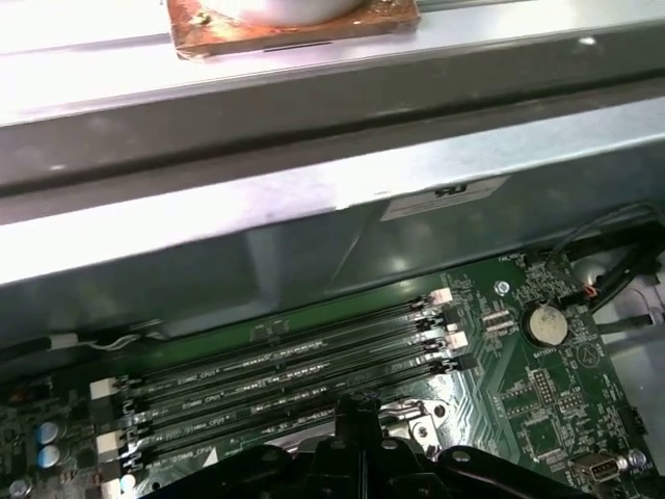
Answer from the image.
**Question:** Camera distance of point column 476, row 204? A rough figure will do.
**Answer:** about 4 inches

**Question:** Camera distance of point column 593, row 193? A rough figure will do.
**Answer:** about 6 inches

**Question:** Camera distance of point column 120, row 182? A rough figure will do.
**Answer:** about 2 inches

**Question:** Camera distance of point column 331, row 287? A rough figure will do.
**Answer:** about 7 inches

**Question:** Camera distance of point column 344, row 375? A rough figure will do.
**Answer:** about 7 inches

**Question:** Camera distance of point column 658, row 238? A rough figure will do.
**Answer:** about 9 inches

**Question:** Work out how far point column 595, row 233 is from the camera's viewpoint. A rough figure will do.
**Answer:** about 10 inches

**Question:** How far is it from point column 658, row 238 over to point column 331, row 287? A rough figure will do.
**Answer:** about 8 inches

